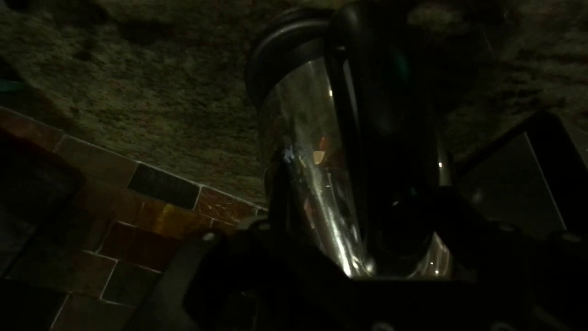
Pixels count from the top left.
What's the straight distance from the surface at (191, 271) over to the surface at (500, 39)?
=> 32.3 cm.
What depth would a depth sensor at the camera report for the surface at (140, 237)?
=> 44.9 cm.
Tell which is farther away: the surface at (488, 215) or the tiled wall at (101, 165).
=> The tiled wall at (101, 165).
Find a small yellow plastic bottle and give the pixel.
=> I don't see a small yellow plastic bottle.
